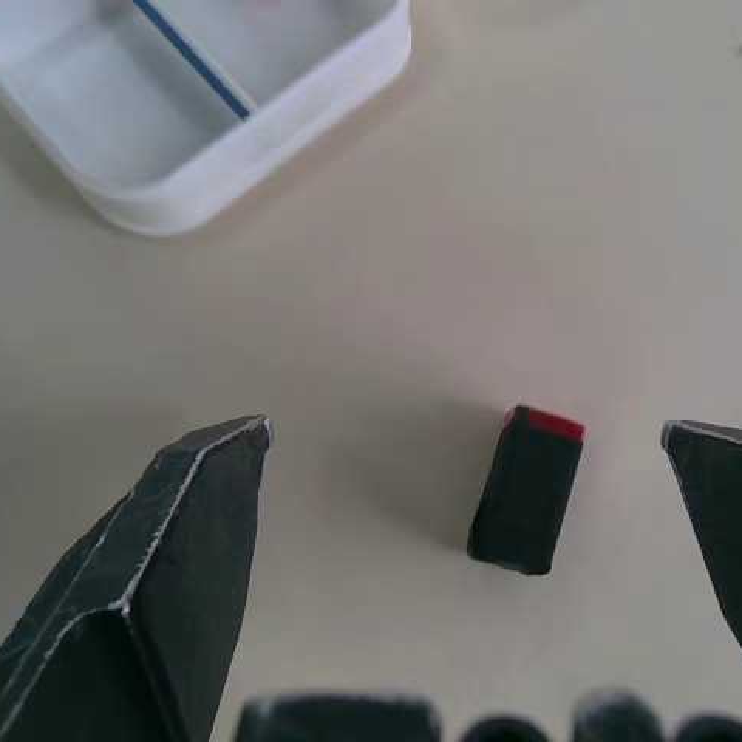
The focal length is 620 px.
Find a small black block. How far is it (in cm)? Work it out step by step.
Position in the image: (527, 486)
Opposite edges: (505, 567), (546, 413)
Apparent size = sqrt((546 - 505)**2 + (567 - 413)**2) = 159 px
True size ~ 3.0 cm
Depth = focal length * true size / apparent size = 620 * 3.0 / 159 = 11.7 cm
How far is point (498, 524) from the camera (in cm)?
11.4
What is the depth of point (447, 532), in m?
0.123
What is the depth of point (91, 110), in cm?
13.9
